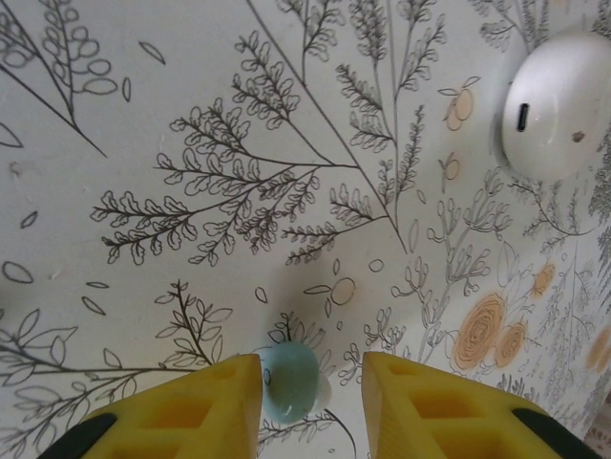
how far is it the spot at pixel (504, 409) to the spot at pixel (545, 155)
Give it in inches. A rough figure will do. Answer in a sentence.
The actual distance between the spot at pixel (504, 409) and the spot at pixel (545, 155) is close to 4 inches.
The spot at pixel (545, 155) — depth? Give it in inches. A rough figure will do. Answer in a sentence.
The z-distance from the camera to the spot at pixel (545, 155) is 5 inches.
is the spot at pixel (376, 71) more distant from the lens than the spot at pixel (63, 251)
True or false?
True
